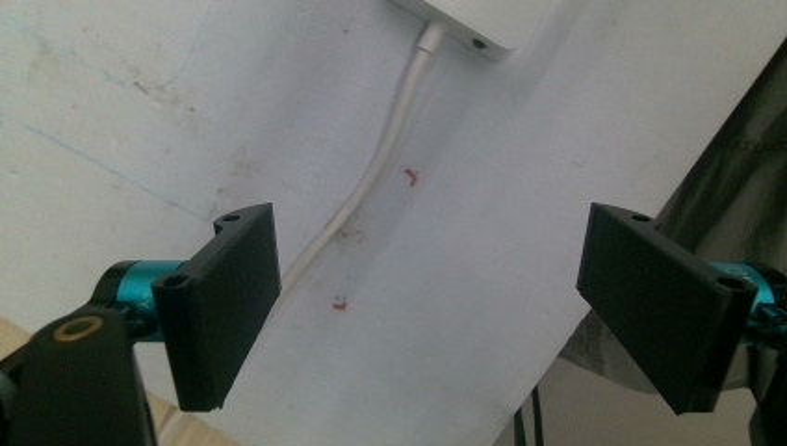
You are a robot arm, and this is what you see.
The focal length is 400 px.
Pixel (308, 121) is 0.0 in above the table.
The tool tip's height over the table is 5.4 in.
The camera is 9.8 in above the table.
